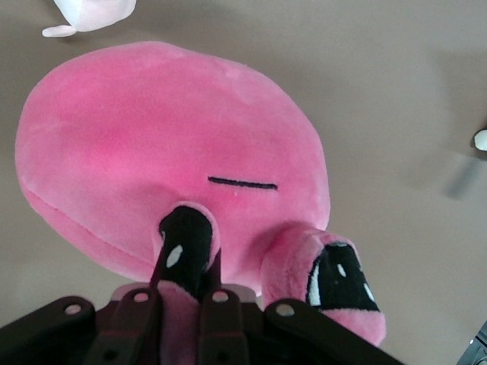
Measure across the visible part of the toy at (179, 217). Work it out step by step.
Real span ≈ 12.4 cm
Opposite edges: (84, 252), (324, 165)
Apparent span = sqrt((324 - 84)^2 + (252 - 165)^2) = 255 px
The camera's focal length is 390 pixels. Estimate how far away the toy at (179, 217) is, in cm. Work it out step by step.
Depth = focal length * real span / apparent span = 390 * 12.4 / 255 = 19.0 cm
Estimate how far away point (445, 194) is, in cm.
73.4
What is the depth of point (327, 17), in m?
0.519
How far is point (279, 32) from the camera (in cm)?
50.5
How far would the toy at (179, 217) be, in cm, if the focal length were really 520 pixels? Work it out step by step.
Depth = focal length * real span / apparent span = 520 * 12.4 / 255 = 25.3 cm
